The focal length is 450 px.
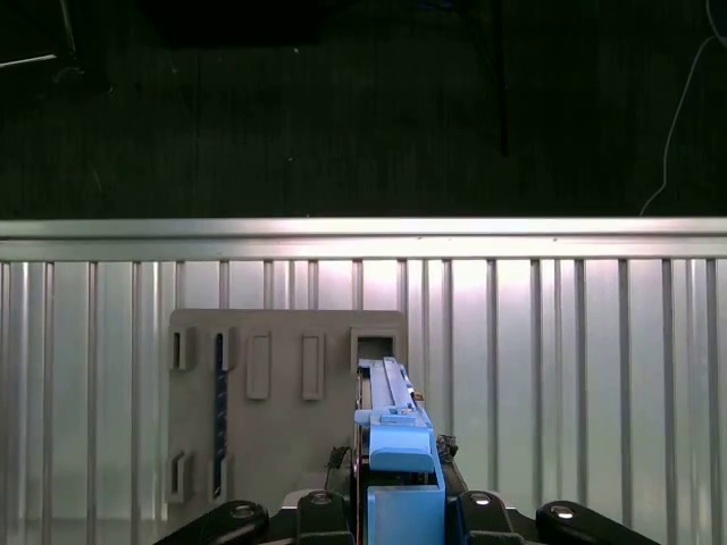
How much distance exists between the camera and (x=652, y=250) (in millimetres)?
400

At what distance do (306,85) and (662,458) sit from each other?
3.783 ft

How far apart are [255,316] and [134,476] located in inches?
7.07

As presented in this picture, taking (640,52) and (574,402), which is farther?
(640,52)

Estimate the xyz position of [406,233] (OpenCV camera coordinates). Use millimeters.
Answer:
(38, -39, 401)

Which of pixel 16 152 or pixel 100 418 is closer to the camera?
pixel 100 418

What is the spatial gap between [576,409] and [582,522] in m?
0.33

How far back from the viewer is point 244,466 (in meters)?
0.39

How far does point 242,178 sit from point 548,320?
1001mm

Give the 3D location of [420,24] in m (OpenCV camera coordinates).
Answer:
(0.157, -0.697, 1.227)

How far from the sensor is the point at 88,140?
4.009 feet

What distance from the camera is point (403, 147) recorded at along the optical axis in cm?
121.6

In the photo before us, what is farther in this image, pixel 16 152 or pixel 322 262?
pixel 16 152

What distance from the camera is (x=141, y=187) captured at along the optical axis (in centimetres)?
121.8

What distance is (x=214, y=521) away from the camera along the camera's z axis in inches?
3.92

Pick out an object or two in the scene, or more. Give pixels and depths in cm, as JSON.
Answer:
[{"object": "grey slotted fixture plate", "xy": [285, 444], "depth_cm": 38.7}]

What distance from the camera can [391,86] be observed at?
1.22 metres

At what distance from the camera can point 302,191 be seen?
1213mm
